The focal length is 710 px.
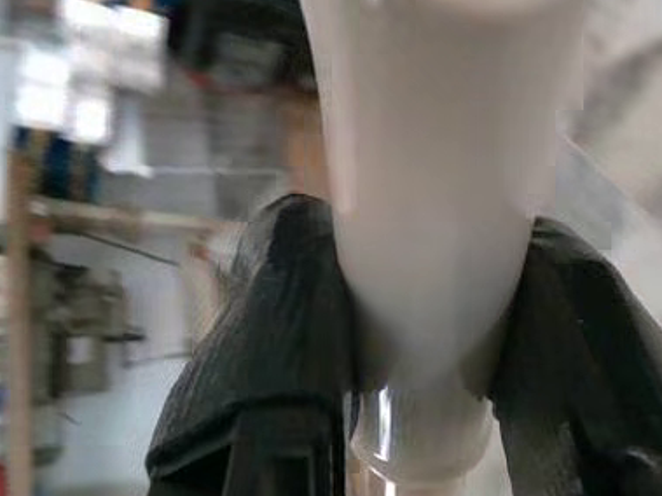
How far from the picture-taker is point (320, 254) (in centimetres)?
7.8

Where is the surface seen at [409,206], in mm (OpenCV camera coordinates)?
(8, -4, 67)

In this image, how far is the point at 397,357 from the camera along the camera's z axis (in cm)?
8.2

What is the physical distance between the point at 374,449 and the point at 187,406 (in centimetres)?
3.9

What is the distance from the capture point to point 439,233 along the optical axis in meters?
0.068

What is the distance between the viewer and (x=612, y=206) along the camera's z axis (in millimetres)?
1003

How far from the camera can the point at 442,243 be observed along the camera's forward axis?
0.069m

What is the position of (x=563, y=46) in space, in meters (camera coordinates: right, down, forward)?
(0.020, -0.017, 0.059)

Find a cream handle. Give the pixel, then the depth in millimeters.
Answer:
(437, 89), 58 millimeters

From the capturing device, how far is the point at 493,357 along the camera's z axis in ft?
0.272

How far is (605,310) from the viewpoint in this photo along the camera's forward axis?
0.217 feet

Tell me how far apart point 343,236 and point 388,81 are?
21 millimetres

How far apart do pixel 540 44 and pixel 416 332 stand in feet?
0.114

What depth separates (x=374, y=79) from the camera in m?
0.060
